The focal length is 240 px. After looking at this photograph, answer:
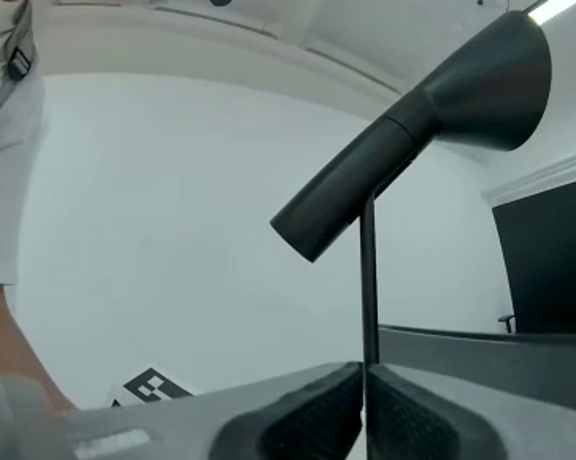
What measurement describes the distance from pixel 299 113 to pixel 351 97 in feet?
2.741

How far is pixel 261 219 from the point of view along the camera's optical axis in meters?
1.390

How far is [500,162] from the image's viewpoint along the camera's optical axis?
2211 millimetres

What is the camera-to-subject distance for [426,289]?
157.5 cm

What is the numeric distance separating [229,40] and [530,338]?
8.819ft

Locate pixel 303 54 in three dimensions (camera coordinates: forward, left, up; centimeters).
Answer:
(210.0, -6.4, 169.8)

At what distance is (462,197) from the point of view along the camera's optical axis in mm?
2050

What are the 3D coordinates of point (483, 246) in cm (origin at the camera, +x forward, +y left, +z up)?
(195.6, -201.7, -14.8)

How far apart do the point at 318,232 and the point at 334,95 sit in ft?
7.710

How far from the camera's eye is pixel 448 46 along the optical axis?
71.64 inches

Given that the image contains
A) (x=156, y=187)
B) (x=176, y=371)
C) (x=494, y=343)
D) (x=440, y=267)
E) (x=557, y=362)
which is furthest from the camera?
(x=440, y=267)

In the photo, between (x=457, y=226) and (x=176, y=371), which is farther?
(x=457, y=226)

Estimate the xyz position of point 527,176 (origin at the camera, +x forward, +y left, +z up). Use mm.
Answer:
(1715, -2480, 651)

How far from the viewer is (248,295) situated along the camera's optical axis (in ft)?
4.092

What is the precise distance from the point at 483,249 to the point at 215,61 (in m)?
3.093

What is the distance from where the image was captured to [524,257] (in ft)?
0.916

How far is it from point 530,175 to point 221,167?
2.913 meters

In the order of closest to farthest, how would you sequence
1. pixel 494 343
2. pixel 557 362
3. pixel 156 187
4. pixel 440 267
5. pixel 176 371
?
1. pixel 557 362
2. pixel 494 343
3. pixel 176 371
4. pixel 156 187
5. pixel 440 267

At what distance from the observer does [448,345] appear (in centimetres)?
27.7

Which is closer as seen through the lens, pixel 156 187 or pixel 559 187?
pixel 559 187

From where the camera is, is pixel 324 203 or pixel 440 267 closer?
pixel 324 203

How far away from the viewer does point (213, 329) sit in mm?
1154

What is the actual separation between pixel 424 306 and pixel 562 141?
8.141ft
